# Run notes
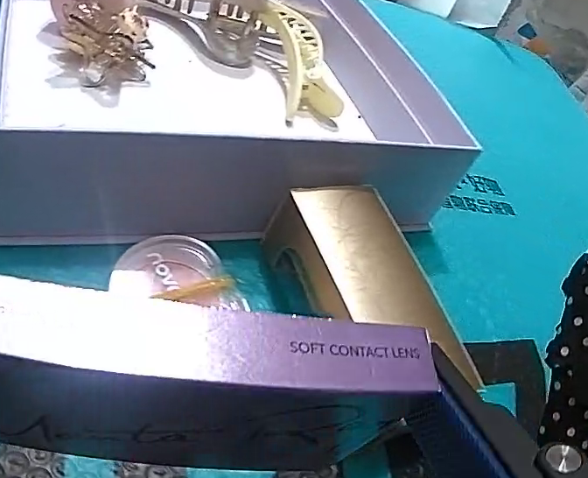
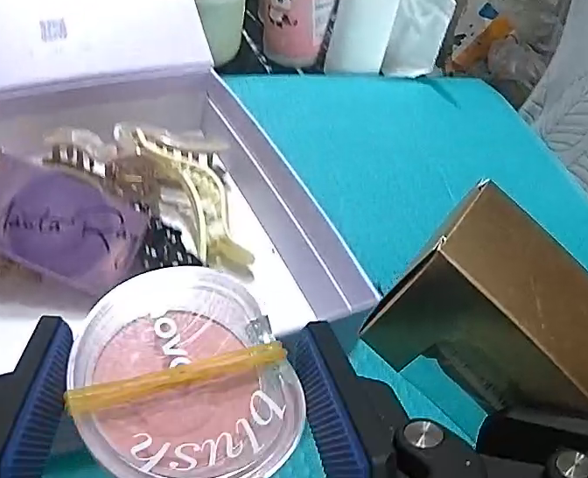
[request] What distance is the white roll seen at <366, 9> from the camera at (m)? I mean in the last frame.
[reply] 0.491 m
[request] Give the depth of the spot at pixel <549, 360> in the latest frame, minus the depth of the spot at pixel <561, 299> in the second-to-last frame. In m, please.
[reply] -0.190 m
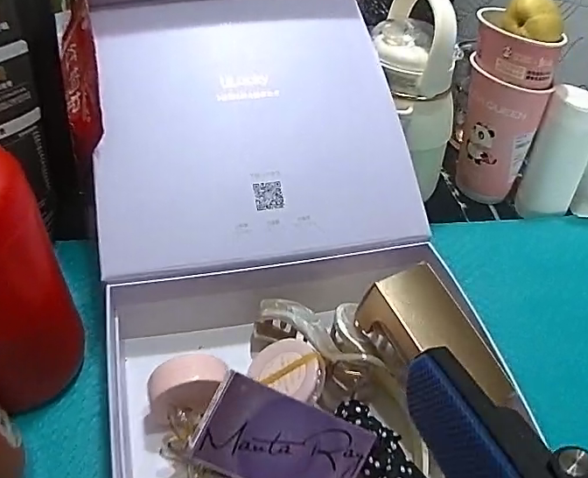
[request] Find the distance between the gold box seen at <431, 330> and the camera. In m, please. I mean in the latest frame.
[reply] 0.301 m
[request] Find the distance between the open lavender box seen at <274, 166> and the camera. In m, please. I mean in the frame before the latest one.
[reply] 0.328 m
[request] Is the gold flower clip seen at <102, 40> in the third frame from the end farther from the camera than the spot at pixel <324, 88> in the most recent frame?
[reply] Nope
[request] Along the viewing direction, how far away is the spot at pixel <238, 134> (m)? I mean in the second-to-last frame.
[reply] 0.360 m
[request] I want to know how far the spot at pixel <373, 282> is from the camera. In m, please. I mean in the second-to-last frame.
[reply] 0.346 m
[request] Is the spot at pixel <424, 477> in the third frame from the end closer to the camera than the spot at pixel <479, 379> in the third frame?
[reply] Yep
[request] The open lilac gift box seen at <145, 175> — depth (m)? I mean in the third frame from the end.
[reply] 0.190 m
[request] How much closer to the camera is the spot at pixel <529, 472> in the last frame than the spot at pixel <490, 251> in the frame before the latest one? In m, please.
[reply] 0.049 m
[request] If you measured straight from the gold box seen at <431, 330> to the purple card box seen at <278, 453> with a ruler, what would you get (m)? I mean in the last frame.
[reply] 0.109 m
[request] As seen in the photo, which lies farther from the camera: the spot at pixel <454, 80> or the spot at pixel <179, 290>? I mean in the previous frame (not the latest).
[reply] The spot at pixel <454, 80>
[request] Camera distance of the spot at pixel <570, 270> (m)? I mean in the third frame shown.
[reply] 0.442 m
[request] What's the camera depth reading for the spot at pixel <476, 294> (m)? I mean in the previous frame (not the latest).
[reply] 0.117 m
